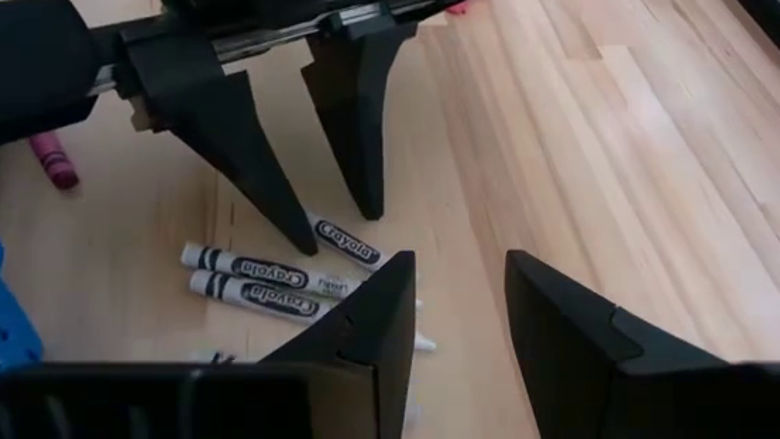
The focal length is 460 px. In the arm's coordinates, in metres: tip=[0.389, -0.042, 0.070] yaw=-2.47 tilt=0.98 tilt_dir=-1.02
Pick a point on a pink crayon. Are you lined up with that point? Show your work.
Pink crayon: at (47, 147)
Spot straight below the gripper: (414, 353)
Offset right in the picture ≈ -0.152 m
Offset up in the picture ≈ 0.069 m
Picture right, in the arm's axes = (cos(yaw), sin(yaw)) = (cos(-2.47), sin(-2.47)) = (-0.783, -0.622)
Picture up, in the arm's axes = (-sin(yaw), cos(yaw)) = (0.622, -0.783)
Move = offset right × picture right + offset up × picture up = -0.152 × (-0.783, -0.622) + 0.069 × (0.622, -0.783) = (0.162, 0.041) m
Target = tip + move = (0.389, -0.042) + (0.162, 0.041) = (0.551, -0.001) m
Length of the move = √(0.162² + 0.041²) = 0.167 m
Lined up (within 0.02 m)? 0.167 ≥ 0.02, so no
